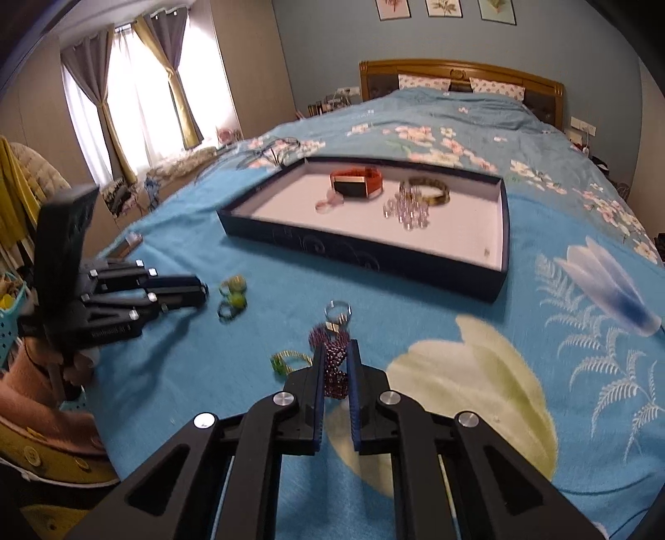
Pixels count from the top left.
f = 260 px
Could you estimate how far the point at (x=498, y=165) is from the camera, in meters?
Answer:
approximately 0.56 meters
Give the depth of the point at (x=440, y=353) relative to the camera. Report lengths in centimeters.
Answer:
approximately 15 centimeters
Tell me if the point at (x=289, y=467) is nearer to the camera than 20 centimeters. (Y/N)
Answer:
Y
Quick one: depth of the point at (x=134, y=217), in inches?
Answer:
approximately 60 inches
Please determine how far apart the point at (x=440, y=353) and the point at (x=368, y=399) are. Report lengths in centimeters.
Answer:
approximately 9 centimeters
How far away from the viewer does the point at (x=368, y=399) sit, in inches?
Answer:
approximately 3 inches
